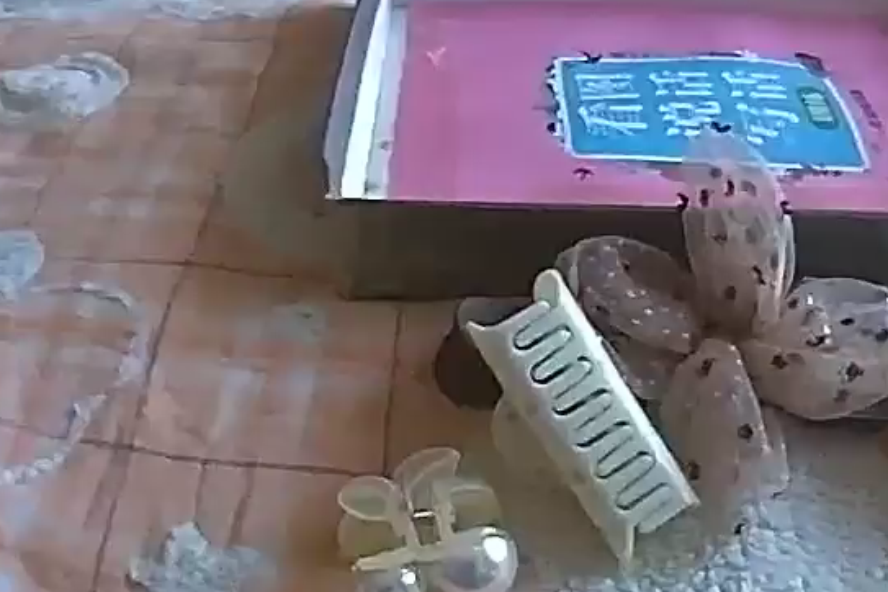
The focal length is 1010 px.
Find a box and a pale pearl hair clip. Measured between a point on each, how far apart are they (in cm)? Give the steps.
Box: pixel (515, 72), depth: about 42.0 cm
Pale pearl hair clip: pixel (424, 530), depth: about 25.3 cm
Gap across the image: about 18.2 cm
Depth gap = 42.0 - 25.3 = 16.7 cm
Distance = sqrt(gap across the image^2 + depth gap^2) = sqrt(18.2^2 + 16.7^2) = 24.7 cm
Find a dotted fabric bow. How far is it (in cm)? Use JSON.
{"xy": [715, 339], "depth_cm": 27.8}
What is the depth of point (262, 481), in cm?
27.7
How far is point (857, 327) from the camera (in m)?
0.278
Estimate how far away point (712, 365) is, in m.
0.271
